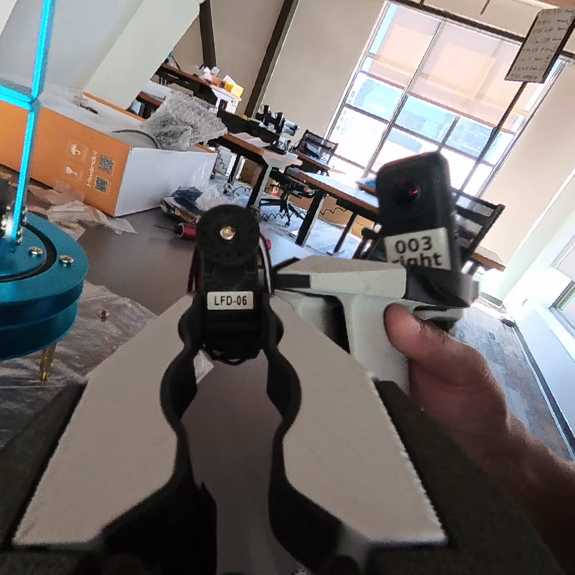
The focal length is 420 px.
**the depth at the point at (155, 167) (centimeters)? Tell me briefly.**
From the lens, the point at (155, 167) is about 55.7 centimeters away.

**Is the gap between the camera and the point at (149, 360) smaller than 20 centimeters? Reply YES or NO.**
YES.

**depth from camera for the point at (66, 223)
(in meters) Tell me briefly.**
The distance from the camera to the point at (66, 223) is 0.416 meters.

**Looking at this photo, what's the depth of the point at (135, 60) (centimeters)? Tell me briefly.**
Looking through the camera, the point at (135, 60) is about 76.5 centimeters away.

